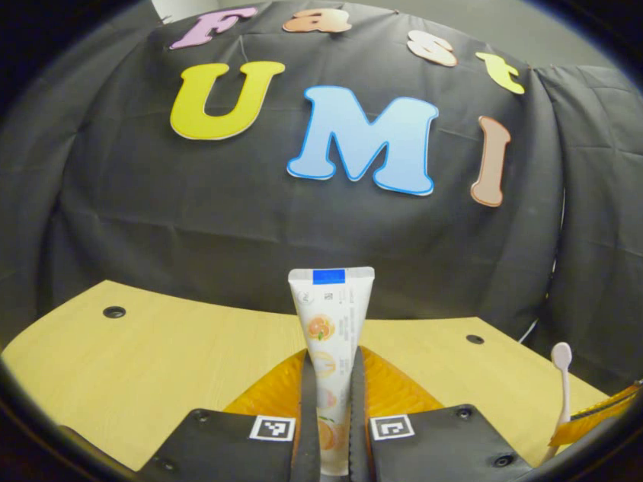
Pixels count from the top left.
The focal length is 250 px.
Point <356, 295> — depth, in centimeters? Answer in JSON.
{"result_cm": 10.0}
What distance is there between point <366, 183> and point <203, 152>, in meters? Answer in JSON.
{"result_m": 0.402}
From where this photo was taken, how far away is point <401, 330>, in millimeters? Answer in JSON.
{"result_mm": 556}
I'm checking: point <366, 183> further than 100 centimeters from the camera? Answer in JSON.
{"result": false}
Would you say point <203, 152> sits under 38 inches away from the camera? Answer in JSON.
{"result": true}
